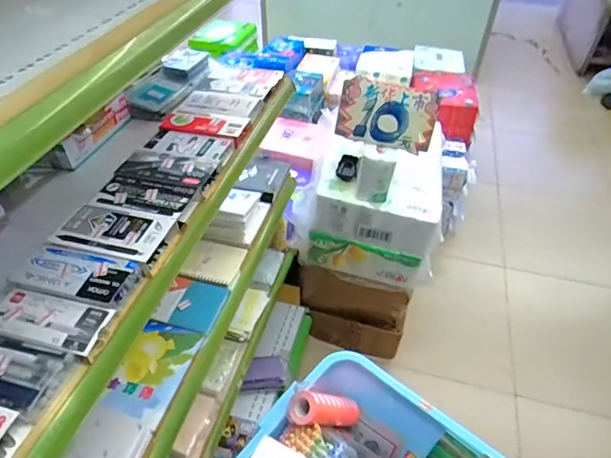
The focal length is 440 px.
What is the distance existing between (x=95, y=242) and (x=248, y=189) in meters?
0.535

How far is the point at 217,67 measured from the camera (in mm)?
1010

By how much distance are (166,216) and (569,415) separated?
1.558 meters

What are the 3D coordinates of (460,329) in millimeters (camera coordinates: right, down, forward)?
(615, 397, 1765)

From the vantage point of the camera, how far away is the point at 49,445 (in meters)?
0.438

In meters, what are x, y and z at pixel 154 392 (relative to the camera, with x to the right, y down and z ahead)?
(-0.251, 0.273, 0.742)

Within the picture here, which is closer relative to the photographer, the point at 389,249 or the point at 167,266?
the point at 167,266

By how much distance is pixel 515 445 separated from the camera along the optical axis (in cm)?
154.1

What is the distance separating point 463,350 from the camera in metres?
1.712

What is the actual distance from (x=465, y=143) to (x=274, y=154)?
91.8 centimetres

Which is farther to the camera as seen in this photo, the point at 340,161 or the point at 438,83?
the point at 438,83

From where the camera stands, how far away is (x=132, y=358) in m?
0.794

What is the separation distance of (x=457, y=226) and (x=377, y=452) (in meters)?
1.464

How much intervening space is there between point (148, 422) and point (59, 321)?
27.6 cm

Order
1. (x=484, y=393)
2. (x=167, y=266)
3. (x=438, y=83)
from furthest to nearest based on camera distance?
(x=438, y=83) > (x=484, y=393) > (x=167, y=266)

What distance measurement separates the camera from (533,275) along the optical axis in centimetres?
199.4

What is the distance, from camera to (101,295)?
51.9cm

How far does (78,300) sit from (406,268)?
963 mm

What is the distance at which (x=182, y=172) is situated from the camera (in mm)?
692

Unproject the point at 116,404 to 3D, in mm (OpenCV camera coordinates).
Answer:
(-309, 287, 729)

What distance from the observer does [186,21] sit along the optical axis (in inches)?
18.91

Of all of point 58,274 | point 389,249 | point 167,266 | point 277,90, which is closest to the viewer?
point 58,274

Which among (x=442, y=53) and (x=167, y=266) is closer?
(x=167, y=266)
